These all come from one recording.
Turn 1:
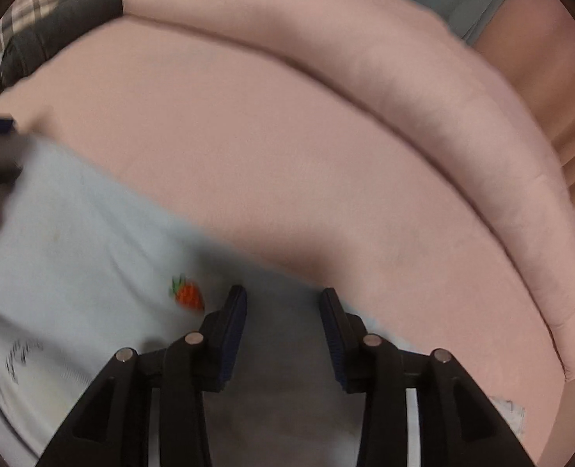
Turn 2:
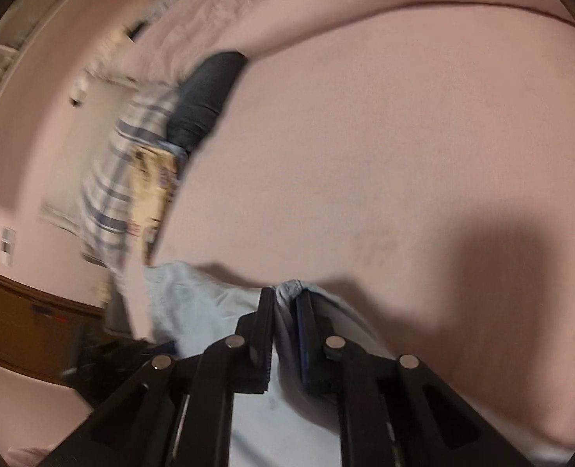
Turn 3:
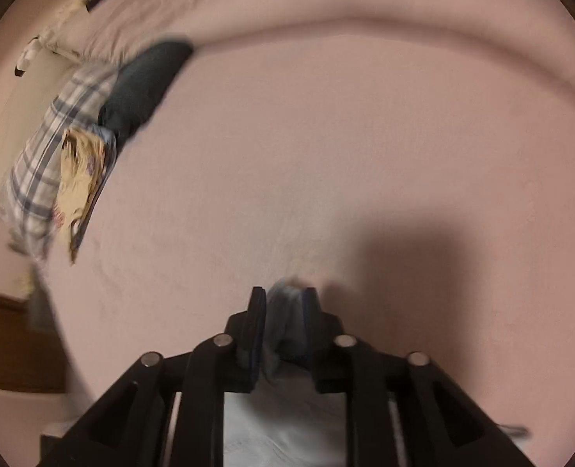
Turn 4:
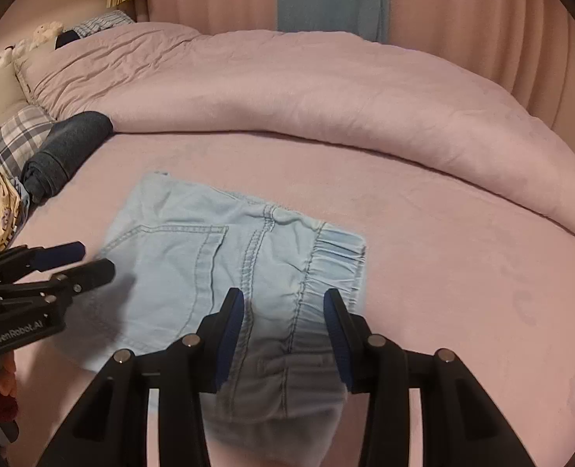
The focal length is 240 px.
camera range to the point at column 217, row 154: 0.31 m
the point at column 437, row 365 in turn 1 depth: 0.06 m
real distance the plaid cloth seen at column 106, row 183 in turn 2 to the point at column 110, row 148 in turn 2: 0.12 m
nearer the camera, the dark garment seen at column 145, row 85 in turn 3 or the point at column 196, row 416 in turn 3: the point at column 196, row 416 in turn 3
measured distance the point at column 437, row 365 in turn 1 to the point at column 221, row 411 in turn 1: 0.10 m
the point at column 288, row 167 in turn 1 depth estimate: 0.16 m
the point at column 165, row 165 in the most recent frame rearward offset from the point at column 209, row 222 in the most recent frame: 0.12 m
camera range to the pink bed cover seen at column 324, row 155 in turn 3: 0.19 m
